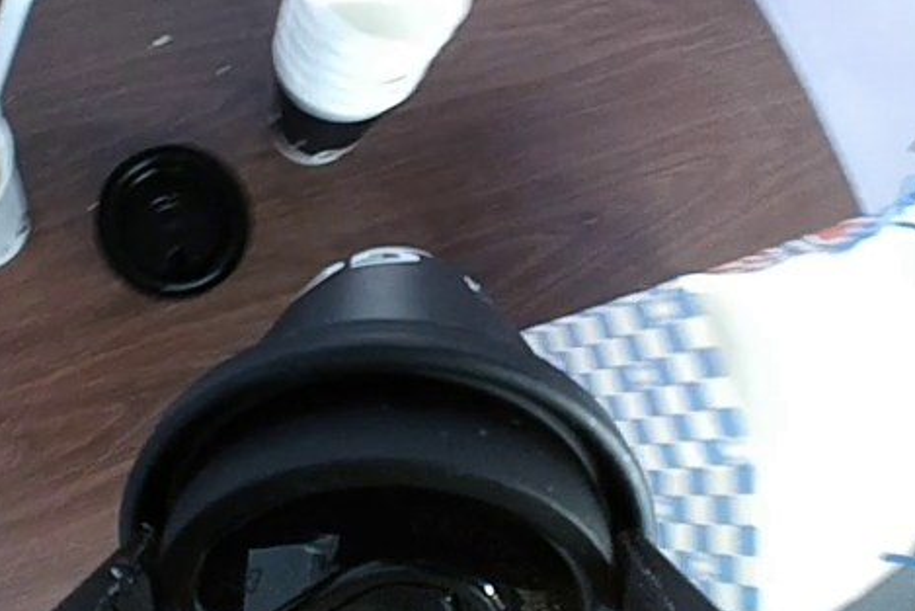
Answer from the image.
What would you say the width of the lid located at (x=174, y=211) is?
88 mm.
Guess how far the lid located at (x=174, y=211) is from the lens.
375 mm.
